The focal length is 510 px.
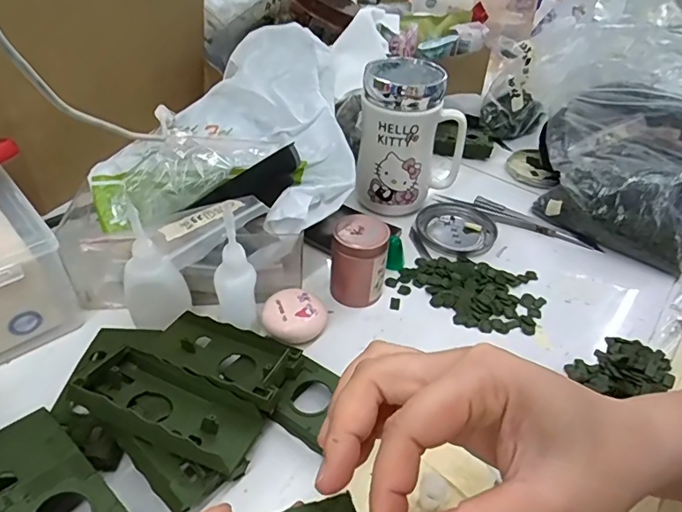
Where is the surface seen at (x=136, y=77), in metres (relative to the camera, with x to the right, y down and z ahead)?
(-0.214, -0.186, 0.541)

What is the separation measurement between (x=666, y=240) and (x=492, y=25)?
23.91 inches

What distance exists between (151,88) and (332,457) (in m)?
0.497

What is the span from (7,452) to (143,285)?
12.4 centimetres

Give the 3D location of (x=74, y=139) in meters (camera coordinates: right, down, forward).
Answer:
(-0.254, -0.111, 0.495)

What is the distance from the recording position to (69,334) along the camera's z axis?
390mm

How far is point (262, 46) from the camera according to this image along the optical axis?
18.73 inches

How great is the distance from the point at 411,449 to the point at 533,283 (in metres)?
0.315

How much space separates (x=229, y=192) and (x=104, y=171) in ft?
0.395

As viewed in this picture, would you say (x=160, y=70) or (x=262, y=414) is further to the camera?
(x=160, y=70)

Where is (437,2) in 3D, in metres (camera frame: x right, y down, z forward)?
(0.193, -0.508, 1.014)

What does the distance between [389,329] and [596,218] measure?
0.795 feet

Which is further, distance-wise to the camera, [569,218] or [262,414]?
[569,218]

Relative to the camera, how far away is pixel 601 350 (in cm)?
40.2

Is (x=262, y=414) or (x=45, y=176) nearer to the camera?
(x=262, y=414)

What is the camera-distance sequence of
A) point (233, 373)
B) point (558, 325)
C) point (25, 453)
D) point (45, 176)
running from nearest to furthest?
1. point (25, 453)
2. point (233, 373)
3. point (558, 325)
4. point (45, 176)

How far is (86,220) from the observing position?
0.423m

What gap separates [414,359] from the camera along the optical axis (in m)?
0.214

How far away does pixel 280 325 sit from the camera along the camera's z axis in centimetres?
37.8

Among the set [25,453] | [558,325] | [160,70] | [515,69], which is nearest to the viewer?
[25,453]

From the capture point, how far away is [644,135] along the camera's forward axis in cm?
52.1

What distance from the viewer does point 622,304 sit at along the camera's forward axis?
436 millimetres

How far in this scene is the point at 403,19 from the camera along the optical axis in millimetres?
676
